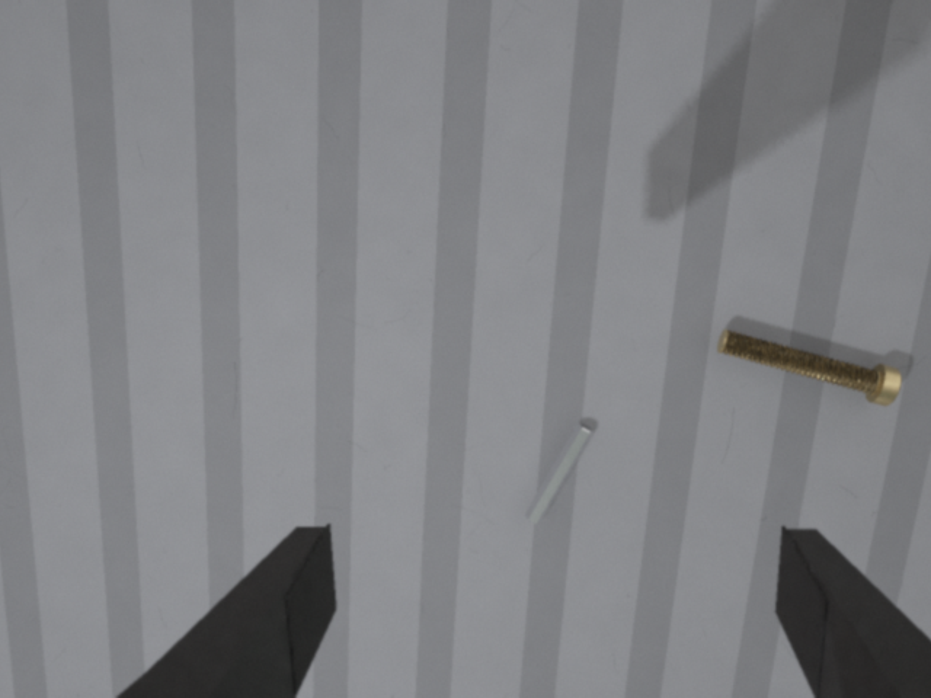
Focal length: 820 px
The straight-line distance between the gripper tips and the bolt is 5.3 inches.
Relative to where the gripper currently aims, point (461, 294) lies 1.2 inches to the left and 1.0 inches up.
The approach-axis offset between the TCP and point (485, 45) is 4.7 inches.
